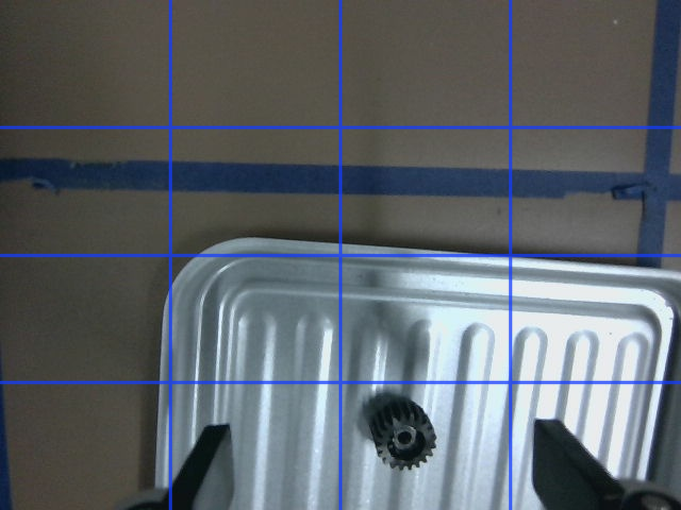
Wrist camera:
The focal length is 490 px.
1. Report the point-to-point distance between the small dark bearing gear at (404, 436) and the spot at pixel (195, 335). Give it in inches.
Close to 3.2 in.
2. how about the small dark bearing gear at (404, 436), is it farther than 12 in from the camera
No
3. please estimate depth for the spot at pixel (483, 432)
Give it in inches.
Estimated at 7.2 in.
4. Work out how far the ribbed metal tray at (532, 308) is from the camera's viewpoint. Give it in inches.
Maybe 7.0 in.
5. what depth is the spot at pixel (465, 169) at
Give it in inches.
I'd say 6.8 in.
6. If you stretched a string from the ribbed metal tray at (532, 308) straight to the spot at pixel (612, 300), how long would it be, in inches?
About 1.2 in, straight-line.
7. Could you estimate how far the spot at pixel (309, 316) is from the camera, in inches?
6.8 in from the camera.
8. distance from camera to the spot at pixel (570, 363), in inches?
The spot at pixel (570, 363) sits about 7.2 in away.
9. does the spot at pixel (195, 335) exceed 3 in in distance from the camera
Yes
